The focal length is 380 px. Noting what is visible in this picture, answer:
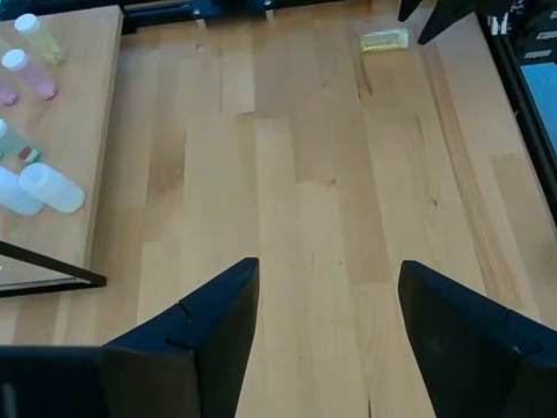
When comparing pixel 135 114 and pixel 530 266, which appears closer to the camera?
pixel 530 266

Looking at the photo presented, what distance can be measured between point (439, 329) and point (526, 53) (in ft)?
2.559

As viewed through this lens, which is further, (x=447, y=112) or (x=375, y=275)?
(x=447, y=112)

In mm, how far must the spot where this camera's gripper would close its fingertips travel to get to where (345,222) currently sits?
329

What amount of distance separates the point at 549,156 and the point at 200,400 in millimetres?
503

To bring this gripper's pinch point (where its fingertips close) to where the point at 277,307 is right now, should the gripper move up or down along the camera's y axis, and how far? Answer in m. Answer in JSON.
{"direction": "down", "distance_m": 0.086}

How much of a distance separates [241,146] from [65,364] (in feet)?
1.527

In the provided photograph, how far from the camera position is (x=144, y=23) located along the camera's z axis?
0.597 m

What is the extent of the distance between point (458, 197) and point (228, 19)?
43.4cm

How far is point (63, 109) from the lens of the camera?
0.491 meters

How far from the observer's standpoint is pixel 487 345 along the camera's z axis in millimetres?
62

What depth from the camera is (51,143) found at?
0.471 meters

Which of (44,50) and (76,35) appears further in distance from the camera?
(76,35)

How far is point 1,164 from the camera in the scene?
0.460 meters

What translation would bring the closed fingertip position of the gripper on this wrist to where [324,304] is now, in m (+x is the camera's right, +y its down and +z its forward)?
(0.034, 0.082, 0.290)

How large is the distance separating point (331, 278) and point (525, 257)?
211mm

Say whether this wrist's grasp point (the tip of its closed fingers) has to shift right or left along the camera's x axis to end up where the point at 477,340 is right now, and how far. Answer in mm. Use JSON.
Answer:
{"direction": "right", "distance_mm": 20}

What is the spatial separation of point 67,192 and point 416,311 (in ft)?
1.356

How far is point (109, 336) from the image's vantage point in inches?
16.36

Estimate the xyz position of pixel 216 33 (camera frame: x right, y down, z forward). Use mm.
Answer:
(-94, -269, 579)

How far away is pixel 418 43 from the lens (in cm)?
52.2

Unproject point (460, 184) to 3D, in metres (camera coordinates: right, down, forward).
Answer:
(0.214, -0.029, 0.432)

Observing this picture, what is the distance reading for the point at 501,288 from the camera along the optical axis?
0.381m

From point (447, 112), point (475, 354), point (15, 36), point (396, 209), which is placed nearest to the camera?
point (475, 354)

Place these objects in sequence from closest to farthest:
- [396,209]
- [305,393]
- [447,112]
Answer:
[305,393], [396,209], [447,112]

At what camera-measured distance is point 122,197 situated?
48.2 cm

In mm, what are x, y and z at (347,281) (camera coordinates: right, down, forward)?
(76, 79, 405)
